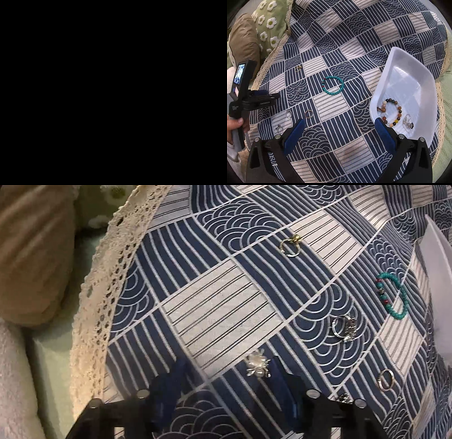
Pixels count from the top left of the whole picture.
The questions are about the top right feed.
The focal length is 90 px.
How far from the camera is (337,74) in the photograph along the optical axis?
9.94 inches

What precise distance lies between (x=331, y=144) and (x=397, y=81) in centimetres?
26.8

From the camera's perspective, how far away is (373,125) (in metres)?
0.183

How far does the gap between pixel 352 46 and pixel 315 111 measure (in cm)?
25.2

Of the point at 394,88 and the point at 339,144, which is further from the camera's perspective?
the point at 394,88

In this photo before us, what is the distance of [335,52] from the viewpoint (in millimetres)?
299

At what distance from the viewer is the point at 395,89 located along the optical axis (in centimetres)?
22.4

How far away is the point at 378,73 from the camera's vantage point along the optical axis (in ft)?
0.820

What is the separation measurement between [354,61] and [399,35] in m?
0.198

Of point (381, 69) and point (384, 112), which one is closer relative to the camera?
point (384, 112)

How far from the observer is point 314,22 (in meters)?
0.232

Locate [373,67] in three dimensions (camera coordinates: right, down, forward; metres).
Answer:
(0.111, -0.084, 0.256)

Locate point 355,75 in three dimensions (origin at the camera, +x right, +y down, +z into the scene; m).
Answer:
(0.049, -0.054, 0.249)

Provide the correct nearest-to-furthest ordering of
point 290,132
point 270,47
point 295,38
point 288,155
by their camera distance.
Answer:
point 290,132 < point 288,155 < point 270,47 < point 295,38

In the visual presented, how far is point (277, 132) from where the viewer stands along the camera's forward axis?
0.582 ft

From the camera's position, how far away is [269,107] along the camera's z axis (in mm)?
206

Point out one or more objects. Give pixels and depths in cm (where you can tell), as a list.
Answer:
- turquoise bracelet (333, 85)
- brown bead bracelet (390, 111)
- white tray (414, 79)
- blue-and-white patterned cloth (353, 42): 26.8 cm
- green daisy cushion (270, 24)

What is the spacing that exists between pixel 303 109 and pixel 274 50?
0.274 m
